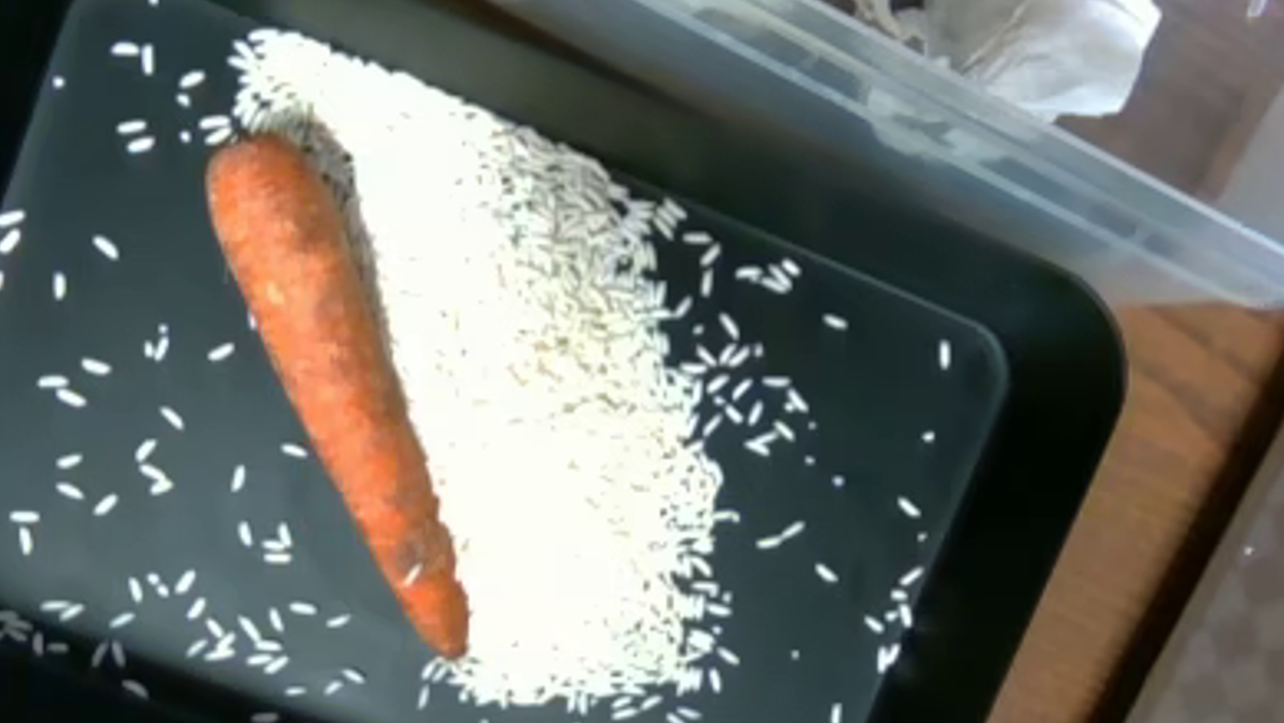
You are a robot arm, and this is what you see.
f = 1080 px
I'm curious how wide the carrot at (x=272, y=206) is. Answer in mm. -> Approximately 24 mm
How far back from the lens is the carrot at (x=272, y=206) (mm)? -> Approximately 235 mm
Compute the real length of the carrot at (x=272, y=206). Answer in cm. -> Approximately 12.8 cm
